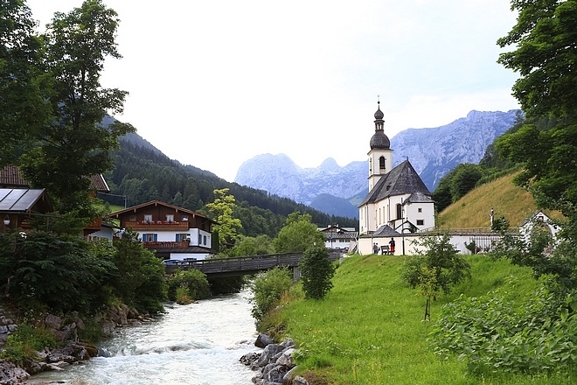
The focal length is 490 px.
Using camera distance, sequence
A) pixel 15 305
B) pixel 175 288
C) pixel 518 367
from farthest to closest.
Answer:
1. pixel 175 288
2. pixel 15 305
3. pixel 518 367

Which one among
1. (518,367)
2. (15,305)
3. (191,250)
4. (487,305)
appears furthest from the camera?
(191,250)

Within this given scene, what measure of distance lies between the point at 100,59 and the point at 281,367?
62.1 ft

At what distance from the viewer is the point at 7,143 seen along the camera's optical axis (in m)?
18.6

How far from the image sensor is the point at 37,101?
18281 millimetres

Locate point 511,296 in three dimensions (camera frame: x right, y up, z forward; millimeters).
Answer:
(7278, -3375, 15836)

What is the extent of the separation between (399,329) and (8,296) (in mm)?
14064

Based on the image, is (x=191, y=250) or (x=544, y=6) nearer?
(x=544, y=6)

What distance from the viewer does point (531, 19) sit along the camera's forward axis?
50.6 feet

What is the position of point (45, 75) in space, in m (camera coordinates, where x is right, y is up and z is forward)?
(-9.65, 4.64, 19.33)

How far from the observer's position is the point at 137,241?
2556 cm

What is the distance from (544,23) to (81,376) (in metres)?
17.0

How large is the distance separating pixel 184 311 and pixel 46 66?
18.2 m

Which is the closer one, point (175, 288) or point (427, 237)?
point (427, 237)

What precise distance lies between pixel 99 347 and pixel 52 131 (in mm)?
11041

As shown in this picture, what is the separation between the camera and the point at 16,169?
118ft

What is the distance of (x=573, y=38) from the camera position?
45.3ft

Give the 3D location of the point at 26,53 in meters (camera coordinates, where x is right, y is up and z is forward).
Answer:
(-10.84, 5.74, 20.12)

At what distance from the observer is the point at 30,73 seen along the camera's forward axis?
18969 millimetres

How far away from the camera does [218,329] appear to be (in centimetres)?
2428

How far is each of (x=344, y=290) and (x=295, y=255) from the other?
1859cm

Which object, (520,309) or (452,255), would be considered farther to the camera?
(452,255)

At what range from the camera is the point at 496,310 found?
11867 mm
